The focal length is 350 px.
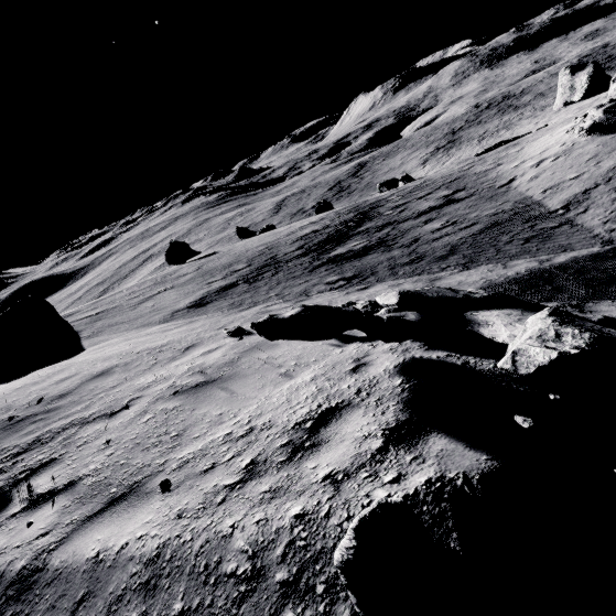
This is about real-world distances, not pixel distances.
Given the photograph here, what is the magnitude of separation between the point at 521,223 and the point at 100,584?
15.4m

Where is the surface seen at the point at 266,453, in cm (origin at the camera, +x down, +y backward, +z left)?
(138, -327, 40)

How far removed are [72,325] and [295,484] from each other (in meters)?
19.3

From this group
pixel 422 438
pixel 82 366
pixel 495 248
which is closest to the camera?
pixel 422 438

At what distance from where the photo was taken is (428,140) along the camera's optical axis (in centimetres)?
7269

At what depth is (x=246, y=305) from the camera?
13.2 m

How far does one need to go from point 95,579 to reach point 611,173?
19.2 metres

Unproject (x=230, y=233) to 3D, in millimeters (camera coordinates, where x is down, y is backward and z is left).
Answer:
(-15471, -73589, 16124)

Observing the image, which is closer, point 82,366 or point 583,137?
point 82,366

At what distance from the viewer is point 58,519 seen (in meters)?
3.43

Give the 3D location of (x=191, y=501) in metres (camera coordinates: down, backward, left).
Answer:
(1.63, -2.88, 0.98)

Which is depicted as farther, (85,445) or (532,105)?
(532,105)

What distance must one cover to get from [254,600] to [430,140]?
269ft

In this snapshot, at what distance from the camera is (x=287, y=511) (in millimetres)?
2291

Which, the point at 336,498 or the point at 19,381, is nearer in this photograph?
the point at 336,498

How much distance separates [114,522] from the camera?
3.00 m

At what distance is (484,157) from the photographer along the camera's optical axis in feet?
86.1

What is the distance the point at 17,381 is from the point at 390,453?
11.5 m

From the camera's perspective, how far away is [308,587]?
6.21 ft

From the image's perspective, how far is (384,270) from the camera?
511 inches

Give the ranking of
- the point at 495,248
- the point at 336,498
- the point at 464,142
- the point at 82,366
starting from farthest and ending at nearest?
the point at 464,142 → the point at 495,248 → the point at 82,366 → the point at 336,498

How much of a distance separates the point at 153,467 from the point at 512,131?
196ft

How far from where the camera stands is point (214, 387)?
19.1 ft
